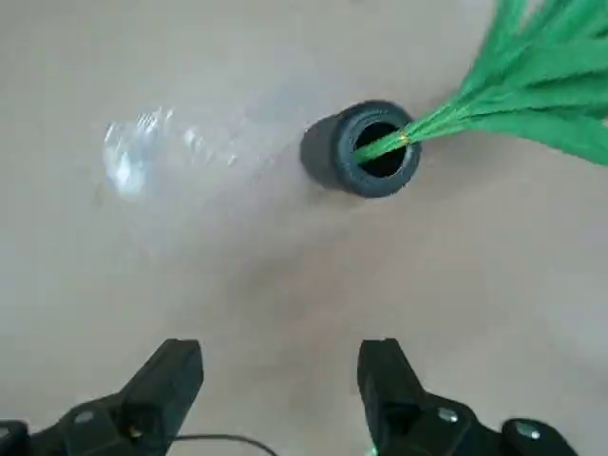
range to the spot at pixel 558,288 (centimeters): 63
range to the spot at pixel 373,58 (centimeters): 52
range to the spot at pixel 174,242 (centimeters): 53
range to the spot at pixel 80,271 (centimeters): 52
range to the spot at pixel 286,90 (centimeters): 51
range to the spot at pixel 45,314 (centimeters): 52
